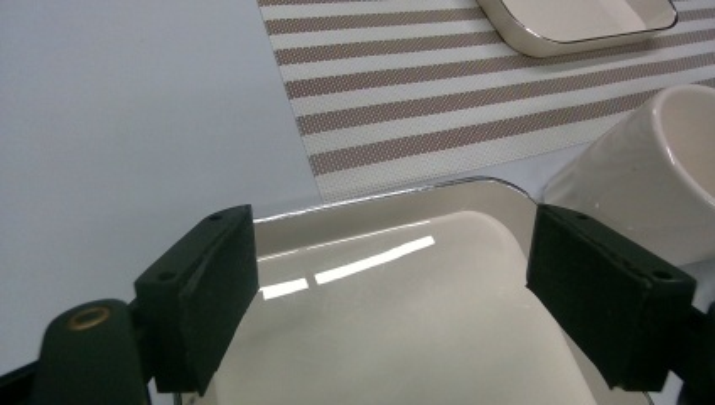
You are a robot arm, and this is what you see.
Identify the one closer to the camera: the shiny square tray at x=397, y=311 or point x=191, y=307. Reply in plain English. In the comparison between the shiny square tray at x=397, y=311 and point x=191, y=307, the closer to the camera is point x=191, y=307.
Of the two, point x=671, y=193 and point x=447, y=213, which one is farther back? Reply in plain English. Given point x=671, y=193 and point x=447, y=213, the farther one from the lens is point x=447, y=213.
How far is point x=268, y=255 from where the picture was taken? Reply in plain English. Point x=268, y=255 is at a depth of 14.7 cm.
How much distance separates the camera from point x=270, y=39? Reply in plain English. Point x=270, y=39 sits 19.8 cm from the camera.
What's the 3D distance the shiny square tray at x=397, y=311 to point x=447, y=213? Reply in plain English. Measured point to point, the shiny square tray at x=397, y=311 and point x=447, y=213 are 5.0 cm apart.
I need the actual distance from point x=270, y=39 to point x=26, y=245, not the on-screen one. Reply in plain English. Point x=26, y=245 lies at a distance from point x=270, y=39 of about 14.4 cm.
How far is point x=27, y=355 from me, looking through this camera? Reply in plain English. Seen from the camera, point x=27, y=355 lies at a depth of 11.9 cm.
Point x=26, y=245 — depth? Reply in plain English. Looking through the camera, point x=26, y=245 is about 13.3 cm away.
